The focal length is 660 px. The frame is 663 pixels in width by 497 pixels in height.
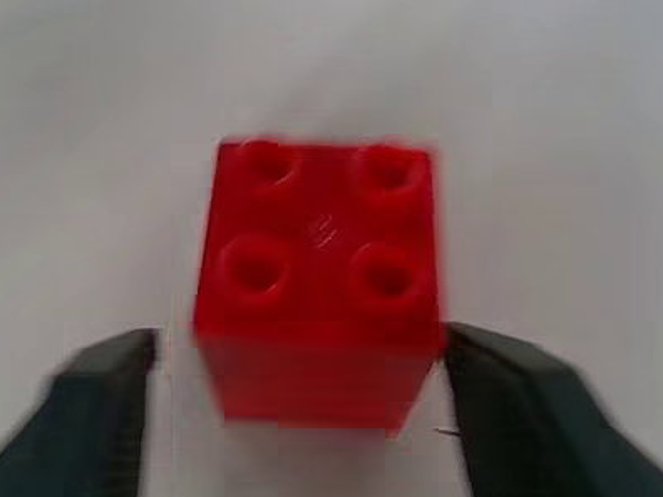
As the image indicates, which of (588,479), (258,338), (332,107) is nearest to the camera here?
(588,479)

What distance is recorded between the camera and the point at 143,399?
0.282 feet

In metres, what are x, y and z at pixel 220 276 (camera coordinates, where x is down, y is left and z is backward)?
(0.004, 0.015, -0.087)

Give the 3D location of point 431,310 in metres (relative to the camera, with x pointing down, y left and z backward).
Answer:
(0.008, -0.013, -0.089)

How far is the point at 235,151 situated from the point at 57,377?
0.04 m

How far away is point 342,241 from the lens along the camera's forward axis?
3.66 inches

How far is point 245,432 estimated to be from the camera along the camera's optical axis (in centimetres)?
11.1

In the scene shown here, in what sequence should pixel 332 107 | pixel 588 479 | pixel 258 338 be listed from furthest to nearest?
pixel 332 107 → pixel 258 338 → pixel 588 479

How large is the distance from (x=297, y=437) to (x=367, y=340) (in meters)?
0.03

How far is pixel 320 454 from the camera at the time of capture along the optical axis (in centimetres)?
10.9

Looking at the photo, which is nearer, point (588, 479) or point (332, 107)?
point (588, 479)

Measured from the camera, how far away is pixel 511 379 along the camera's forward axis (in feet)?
0.26

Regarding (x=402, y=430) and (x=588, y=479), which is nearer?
(x=588, y=479)

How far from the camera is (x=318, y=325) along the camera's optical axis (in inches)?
3.44

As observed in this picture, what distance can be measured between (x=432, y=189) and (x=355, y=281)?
0.02 meters

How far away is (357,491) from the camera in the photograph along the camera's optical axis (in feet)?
0.34

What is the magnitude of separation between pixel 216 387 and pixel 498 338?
0.04 meters

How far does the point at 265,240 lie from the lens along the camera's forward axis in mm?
90

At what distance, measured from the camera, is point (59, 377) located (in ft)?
0.24

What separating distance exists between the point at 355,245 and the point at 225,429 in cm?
4.2

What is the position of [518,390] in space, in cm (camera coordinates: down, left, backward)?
(1.6, -2.1, -7.6)

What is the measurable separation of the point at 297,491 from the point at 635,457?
0.178 feet

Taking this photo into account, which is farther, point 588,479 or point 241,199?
point 241,199
